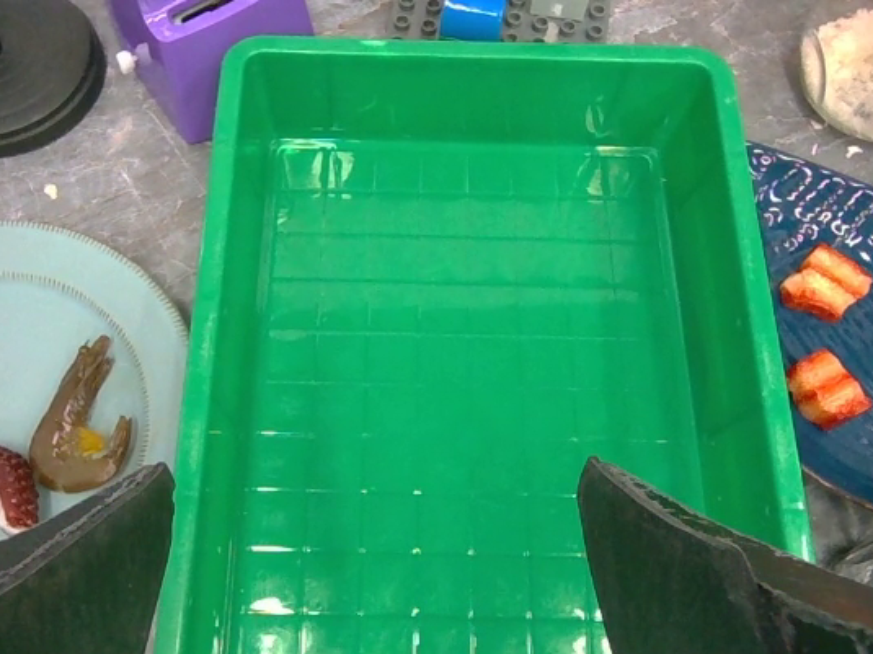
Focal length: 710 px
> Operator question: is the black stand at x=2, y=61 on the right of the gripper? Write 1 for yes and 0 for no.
0
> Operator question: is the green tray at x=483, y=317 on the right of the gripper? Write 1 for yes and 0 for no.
1
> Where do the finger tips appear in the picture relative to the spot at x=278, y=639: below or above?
above
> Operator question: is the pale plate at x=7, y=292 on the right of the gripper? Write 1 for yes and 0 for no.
0
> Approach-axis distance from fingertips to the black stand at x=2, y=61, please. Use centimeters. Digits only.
31.0
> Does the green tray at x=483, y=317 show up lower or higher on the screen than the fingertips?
higher
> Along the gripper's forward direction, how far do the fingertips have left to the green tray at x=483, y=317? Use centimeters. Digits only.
17.8
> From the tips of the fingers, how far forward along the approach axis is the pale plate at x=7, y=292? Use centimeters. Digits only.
18.4
